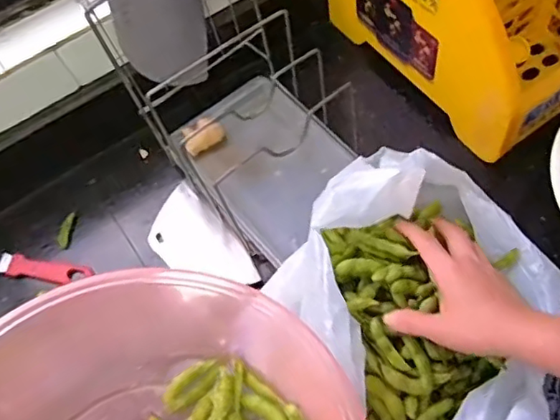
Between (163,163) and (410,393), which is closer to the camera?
(410,393)

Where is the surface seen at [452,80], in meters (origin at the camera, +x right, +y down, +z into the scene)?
(0.191, -0.144, 0.615)

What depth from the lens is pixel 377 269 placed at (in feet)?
1.583

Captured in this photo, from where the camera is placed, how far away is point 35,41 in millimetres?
623

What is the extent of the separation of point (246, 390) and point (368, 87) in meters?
0.461

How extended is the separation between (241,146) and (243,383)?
33.4 cm

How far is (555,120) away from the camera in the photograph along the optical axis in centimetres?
63.7

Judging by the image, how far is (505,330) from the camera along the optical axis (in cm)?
39.4

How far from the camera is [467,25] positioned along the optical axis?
0.536 m

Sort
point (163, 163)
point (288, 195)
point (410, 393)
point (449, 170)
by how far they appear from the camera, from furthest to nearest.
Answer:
point (163, 163), point (288, 195), point (449, 170), point (410, 393)

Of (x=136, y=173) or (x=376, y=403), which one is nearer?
(x=376, y=403)

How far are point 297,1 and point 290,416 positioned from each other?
0.562 meters

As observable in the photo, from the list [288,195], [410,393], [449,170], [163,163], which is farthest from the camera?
[163,163]

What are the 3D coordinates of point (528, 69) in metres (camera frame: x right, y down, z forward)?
(0.305, -0.172, 0.672)

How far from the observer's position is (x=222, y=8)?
658 millimetres

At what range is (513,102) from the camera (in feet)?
1.791

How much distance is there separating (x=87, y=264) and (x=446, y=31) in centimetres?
47.2

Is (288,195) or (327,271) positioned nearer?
(327,271)

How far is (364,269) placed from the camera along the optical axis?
19.44 inches

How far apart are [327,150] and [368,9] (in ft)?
0.608

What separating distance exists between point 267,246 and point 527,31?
431mm

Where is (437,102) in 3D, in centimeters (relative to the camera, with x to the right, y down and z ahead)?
(19.2, -13.0, 67.5)

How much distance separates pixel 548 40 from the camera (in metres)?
0.682
